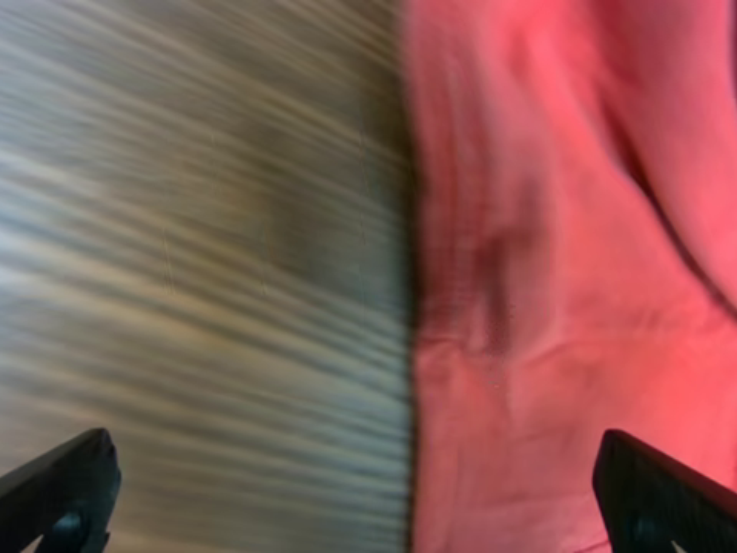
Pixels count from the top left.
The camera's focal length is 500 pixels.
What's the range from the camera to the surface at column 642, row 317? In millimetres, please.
171mm
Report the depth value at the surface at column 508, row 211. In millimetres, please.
137mm
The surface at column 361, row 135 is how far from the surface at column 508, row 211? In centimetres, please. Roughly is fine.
5cm
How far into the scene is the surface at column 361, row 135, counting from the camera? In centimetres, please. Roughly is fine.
12cm
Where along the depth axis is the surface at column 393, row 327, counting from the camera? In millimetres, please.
142mm
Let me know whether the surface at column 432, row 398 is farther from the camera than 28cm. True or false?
False
